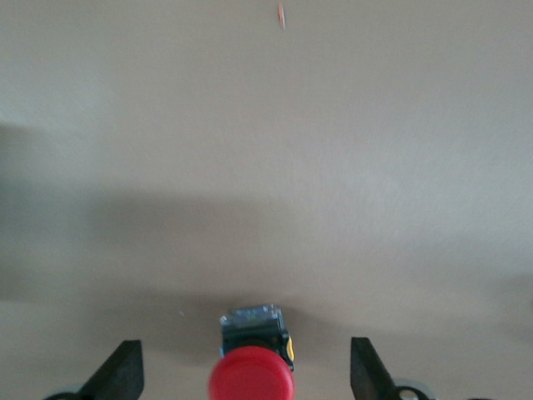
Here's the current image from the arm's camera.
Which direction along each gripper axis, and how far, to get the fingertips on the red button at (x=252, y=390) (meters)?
Right by 0.002 m, down by 0.014 m, back by 0.011 m
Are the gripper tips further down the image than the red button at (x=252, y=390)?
No
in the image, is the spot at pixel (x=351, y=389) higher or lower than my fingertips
Lower
